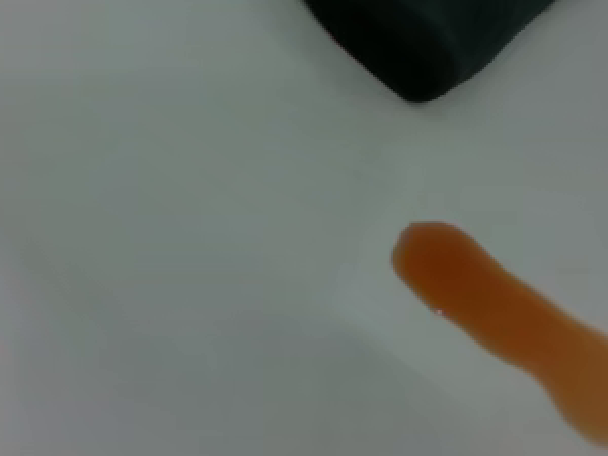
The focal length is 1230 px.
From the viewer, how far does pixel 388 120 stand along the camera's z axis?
1.029ft

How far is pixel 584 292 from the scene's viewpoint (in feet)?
1.001

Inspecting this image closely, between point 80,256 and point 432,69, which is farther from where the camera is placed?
point 432,69

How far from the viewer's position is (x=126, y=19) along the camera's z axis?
0.985 feet

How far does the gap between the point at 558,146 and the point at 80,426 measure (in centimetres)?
15.7

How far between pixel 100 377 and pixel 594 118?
16.6 centimetres

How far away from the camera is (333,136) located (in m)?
0.304

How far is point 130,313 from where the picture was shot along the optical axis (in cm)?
25.5

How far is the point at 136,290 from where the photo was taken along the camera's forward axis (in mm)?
259

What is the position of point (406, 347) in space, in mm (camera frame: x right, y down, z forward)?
(23, 27, 276)

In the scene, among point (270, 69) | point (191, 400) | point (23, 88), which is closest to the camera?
point (191, 400)

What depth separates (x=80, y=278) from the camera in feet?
0.838

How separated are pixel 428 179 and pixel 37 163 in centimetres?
9.8

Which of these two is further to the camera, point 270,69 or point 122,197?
point 270,69

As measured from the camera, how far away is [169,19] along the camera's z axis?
30.6 centimetres

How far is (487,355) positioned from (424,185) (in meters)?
0.047

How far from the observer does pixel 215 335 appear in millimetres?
260

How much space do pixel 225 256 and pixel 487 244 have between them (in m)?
0.069

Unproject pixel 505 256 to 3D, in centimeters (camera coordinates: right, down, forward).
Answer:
(4.9, 0.7, 30.2)

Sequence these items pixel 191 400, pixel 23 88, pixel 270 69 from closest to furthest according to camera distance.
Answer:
pixel 191 400, pixel 23 88, pixel 270 69

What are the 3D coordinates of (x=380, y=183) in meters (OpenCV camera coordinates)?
(0.018, -0.011, 0.301)

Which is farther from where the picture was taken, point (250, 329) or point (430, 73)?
point (430, 73)

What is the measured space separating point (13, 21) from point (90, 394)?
0.097 m
